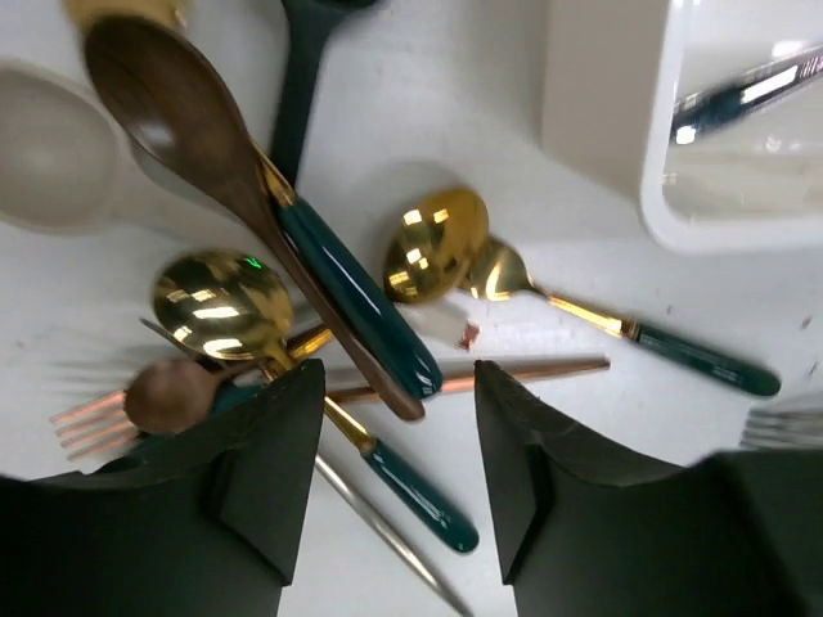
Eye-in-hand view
Query: Gripper pointing at the dark wooden-brown spoon at (167, 103) with under 51 mm of offset from its axis?
Result: No
Query: The dark wooden-brown spoon at (167, 103): how far in front of the fingers, along the direction the hand points? No need to be exact.
Result: Approx. 51 mm
Query: Find the left/right offset of the copper fork at (90, 418) relative to the tips of the gripper. No need to be exact.
Result: Left by 124 mm
Query: How big is the sideways gap from the hand to the teal-handled gold spoon at (386, 469), and which way? No need to be exact.
Result: Left by 6 mm
